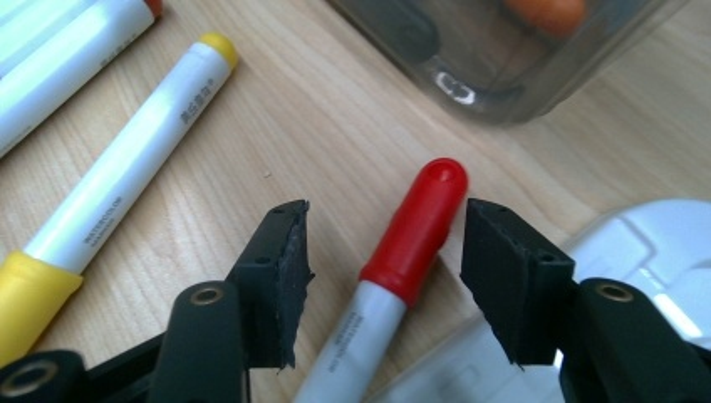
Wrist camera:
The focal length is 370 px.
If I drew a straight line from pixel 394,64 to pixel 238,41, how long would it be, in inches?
The distance is about 2.5 in.
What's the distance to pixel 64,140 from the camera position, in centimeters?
It's about 12.4 cm away.
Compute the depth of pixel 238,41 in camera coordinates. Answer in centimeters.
Approximately 14.4 cm.
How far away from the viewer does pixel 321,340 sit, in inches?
4.1 in or so.
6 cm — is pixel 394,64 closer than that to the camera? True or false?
False.
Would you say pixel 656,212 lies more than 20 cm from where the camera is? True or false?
False.
